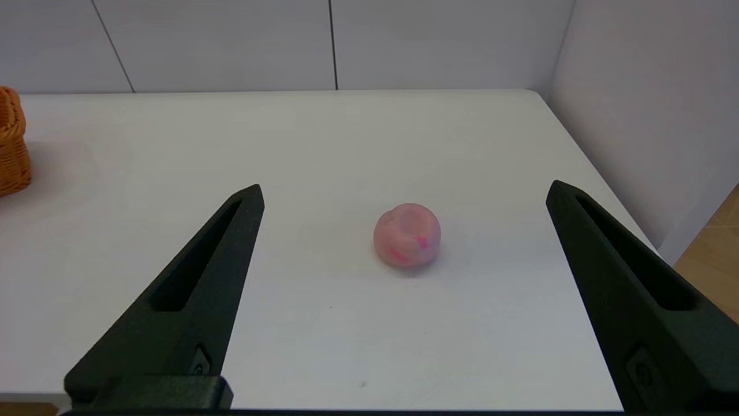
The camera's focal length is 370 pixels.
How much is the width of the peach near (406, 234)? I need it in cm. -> Somewhere near 6.3cm.
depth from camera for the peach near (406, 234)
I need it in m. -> 0.339m, roughly.
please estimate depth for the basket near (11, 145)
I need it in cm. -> Close to 46.0cm.
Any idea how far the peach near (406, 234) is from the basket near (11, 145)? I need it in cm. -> They're about 50.2cm apart.
